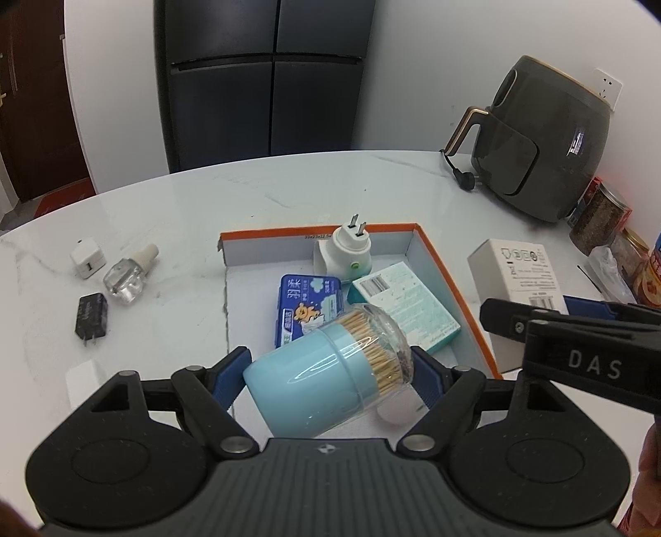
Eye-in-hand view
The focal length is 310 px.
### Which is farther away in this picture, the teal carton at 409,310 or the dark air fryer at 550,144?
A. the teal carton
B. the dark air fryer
B. the dark air fryer

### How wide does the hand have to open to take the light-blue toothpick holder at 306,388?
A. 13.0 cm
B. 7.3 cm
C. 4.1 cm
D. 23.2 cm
C. 4.1 cm

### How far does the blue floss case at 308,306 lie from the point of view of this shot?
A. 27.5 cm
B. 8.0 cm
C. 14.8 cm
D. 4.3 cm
A. 27.5 cm

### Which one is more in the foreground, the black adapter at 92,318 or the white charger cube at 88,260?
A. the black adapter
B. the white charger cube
A. the black adapter

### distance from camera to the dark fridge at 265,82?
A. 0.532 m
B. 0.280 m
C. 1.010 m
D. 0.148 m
C. 1.010 m

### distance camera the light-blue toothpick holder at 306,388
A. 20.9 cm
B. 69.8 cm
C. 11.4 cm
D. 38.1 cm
C. 11.4 cm

